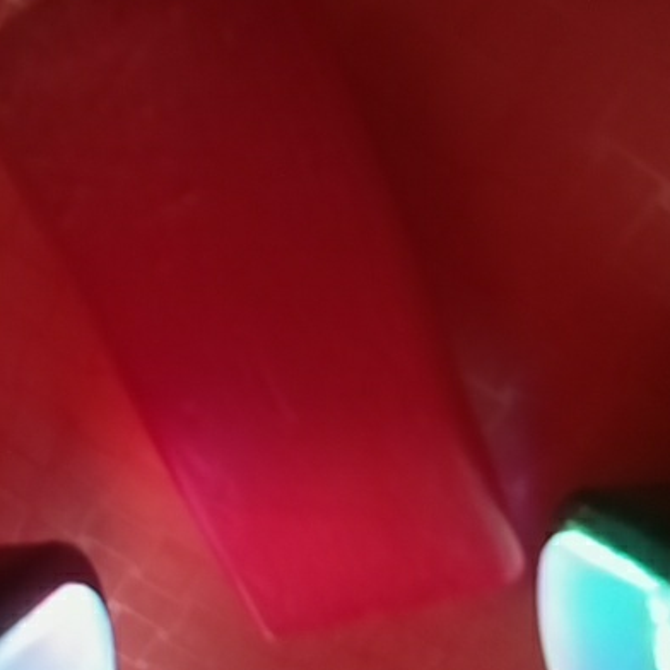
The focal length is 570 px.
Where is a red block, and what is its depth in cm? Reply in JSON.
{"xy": [173, 120], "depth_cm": 7.2}
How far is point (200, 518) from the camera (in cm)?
8.3
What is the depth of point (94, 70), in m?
0.071
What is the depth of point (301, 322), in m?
0.076
